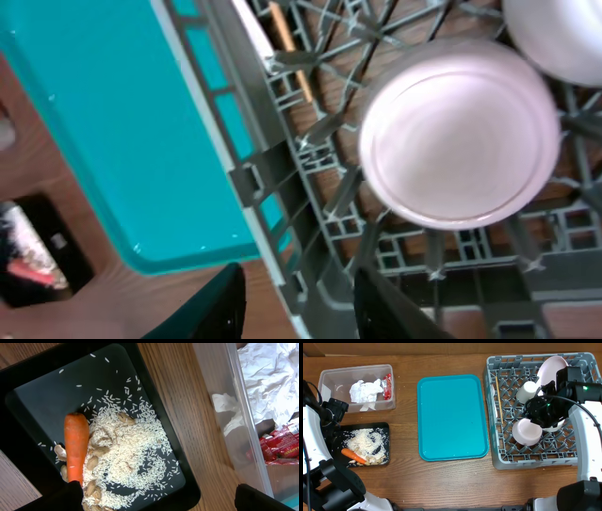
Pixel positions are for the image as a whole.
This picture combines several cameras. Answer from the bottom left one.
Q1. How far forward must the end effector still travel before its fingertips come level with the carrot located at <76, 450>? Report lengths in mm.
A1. about 105 mm

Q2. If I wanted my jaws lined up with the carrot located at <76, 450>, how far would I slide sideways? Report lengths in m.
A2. left 0.107 m

